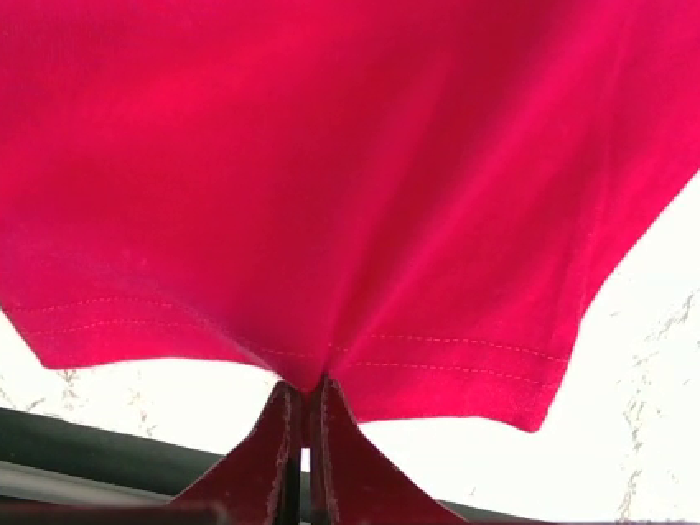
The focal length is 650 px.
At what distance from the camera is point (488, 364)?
0.563ft

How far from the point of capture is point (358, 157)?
0.495 feet

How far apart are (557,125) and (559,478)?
11.5cm

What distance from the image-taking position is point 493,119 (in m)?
0.15

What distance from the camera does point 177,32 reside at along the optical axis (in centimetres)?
14.0

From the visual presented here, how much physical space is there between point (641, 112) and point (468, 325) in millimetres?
63

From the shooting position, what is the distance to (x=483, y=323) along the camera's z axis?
0.17m

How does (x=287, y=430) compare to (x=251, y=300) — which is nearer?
(x=287, y=430)

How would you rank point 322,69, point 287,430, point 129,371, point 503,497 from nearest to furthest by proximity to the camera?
point 287,430 → point 322,69 → point 129,371 → point 503,497

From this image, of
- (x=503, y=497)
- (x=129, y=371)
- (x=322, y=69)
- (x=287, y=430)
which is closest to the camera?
(x=287, y=430)

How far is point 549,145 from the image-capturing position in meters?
0.15

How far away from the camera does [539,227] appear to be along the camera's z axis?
161 mm

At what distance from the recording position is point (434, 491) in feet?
0.67

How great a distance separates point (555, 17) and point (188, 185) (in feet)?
0.29

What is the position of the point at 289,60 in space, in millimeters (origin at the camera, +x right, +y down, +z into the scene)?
(-14, -44, 145)

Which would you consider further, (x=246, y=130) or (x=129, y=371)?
(x=129, y=371)

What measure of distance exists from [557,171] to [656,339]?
2.56 inches

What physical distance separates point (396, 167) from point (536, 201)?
1.39 inches

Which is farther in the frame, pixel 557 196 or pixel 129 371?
pixel 129 371

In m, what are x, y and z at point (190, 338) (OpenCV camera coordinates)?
(-0.042, 0.020, 0.166)

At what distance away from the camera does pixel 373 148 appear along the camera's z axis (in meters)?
0.15

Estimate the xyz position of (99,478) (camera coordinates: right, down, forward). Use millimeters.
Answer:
(-81, 69, 199)

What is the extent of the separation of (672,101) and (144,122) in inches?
4.74
